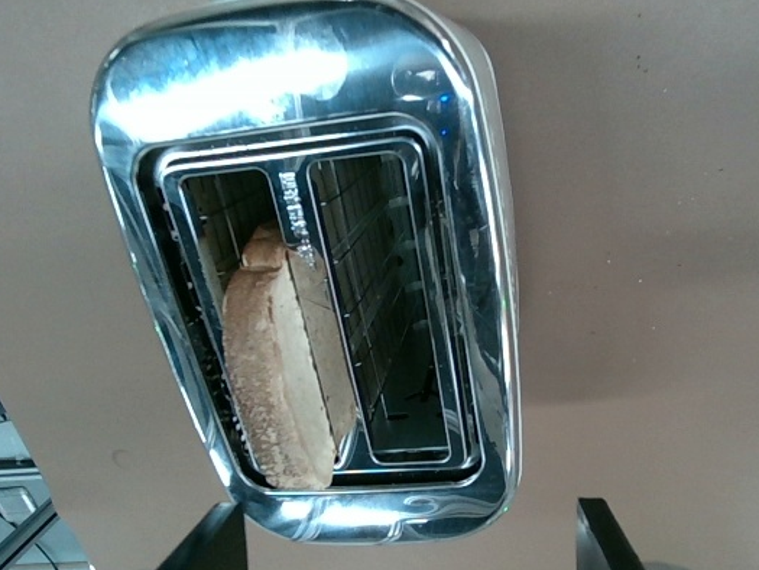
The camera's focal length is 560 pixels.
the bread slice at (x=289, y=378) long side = 10.3 cm.
